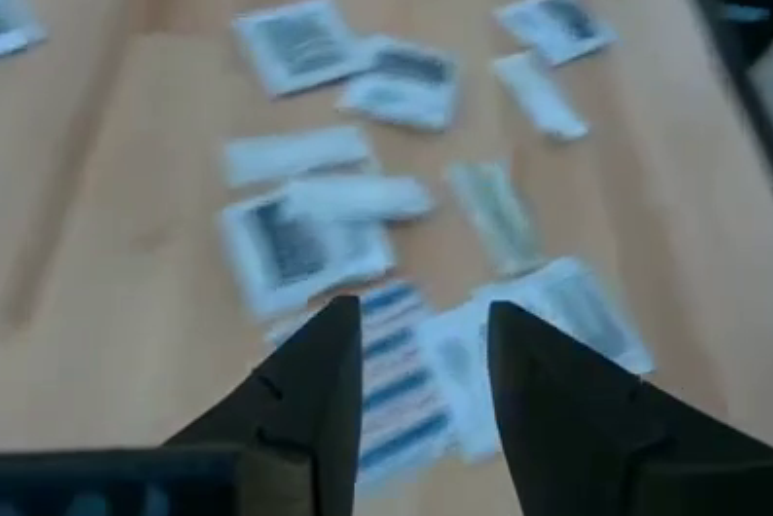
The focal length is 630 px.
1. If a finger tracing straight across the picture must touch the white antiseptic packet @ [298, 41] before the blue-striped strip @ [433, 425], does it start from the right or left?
Left.
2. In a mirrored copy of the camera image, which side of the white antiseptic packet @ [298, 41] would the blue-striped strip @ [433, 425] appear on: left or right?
Left.
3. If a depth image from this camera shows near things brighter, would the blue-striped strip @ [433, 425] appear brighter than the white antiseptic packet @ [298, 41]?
Yes.
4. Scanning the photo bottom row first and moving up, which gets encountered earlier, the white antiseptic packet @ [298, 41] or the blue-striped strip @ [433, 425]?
The blue-striped strip.
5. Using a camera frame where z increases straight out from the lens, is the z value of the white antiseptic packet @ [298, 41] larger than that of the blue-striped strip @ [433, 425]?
Yes.
